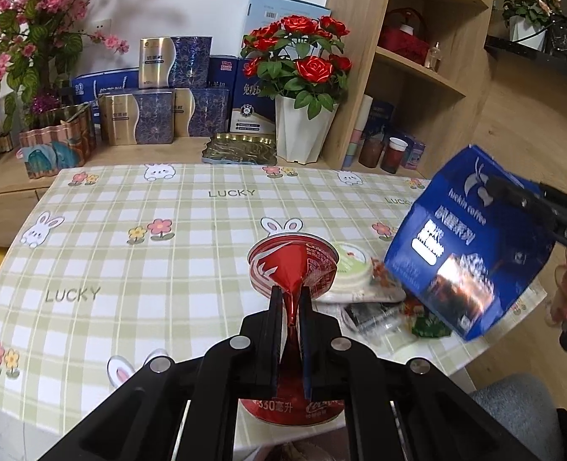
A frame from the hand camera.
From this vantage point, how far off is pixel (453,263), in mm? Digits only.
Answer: 204
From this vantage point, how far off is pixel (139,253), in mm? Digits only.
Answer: 335
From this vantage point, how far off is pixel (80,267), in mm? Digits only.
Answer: 285
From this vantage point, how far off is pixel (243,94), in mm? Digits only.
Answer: 760
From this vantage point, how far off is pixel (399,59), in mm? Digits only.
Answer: 518
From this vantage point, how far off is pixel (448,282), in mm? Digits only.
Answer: 207
